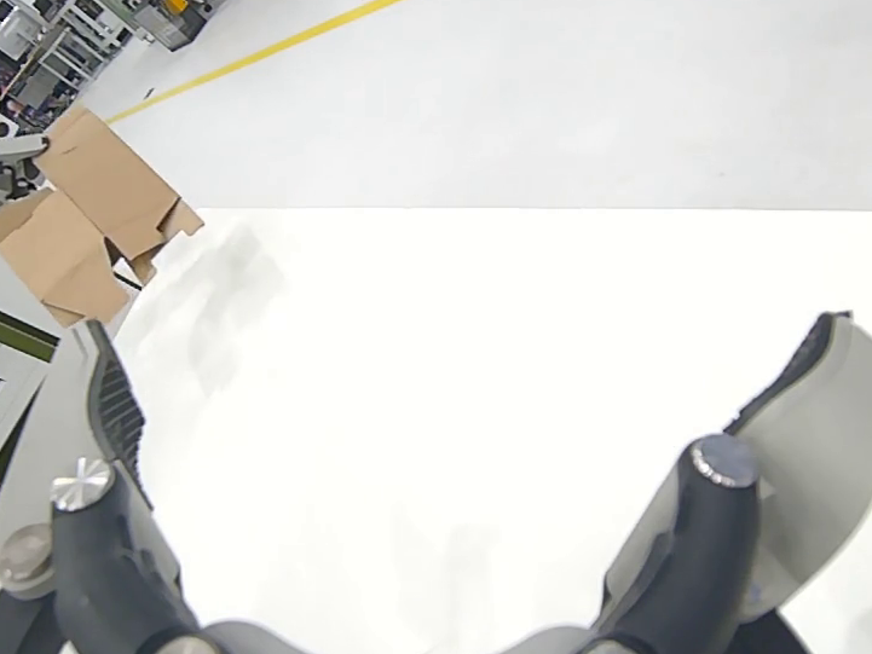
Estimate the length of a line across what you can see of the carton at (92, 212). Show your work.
Actual size ≈ 16.2 cm
Edges: (25, 282), (143, 160)
Size in pixels = √((143 − 25)² + (282 − 160)²) = 170 px
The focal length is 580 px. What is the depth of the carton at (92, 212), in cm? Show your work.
Distance = focal length × actual size ÷ size in pixels = 580 × 16.2 ÷ 170 = 55.3 cm
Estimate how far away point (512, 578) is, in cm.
30.4
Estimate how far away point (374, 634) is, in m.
0.339
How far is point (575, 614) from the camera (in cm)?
27.6
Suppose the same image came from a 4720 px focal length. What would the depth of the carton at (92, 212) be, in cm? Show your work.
Distance = focal length × actual size ÷ size in pixels = 4720 × 16.2 ÷ 170 = 449.8 cm
